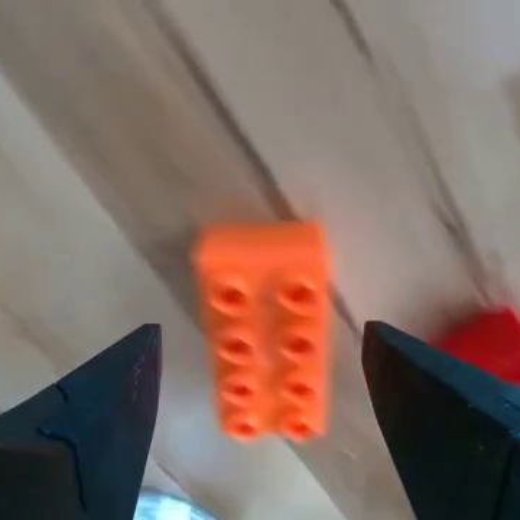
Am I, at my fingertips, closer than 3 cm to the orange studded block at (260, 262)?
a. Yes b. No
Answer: a. Yes
